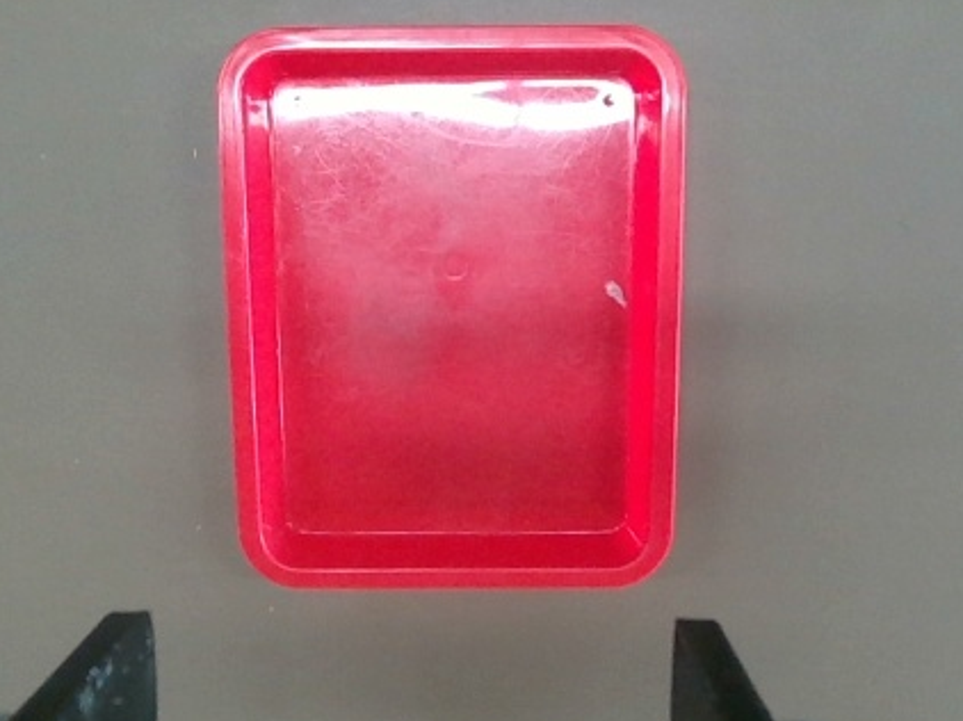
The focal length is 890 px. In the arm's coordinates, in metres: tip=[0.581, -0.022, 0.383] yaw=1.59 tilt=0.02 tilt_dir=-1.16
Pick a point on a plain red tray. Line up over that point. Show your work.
Plain red tray: pixel (457, 197)
Going straight down, the gripper lands at: (467, 336)
Gap right in the picture ~ -0.004 m
Gap up in the picture ~ 0.085 m
Picture right, in the arm's axes = (cos(yaw), sin(yaw)) = (cos(1.59), sin(1.59)) = (-0.019, 1.000)
Picture up, in the arm's axes = (-sin(yaw), cos(yaw)) = (-1.000, -0.019)
Move = gap right * picture right + gap up * picture up = -0.004 * (-0.019, 1.000) + 0.085 * (-1.000, -0.019) = (-0.085, -0.006) m
New position = tip + move = (0.581, -0.022) + (-0.085, -0.006) = (0.496, -0.028) m
Length of the move = sqrt((-0.085)**2 + (-0.006)**2) = 0.085 m
Lined up already (within 0.02 m)? 0.085 >= 0.02, so no
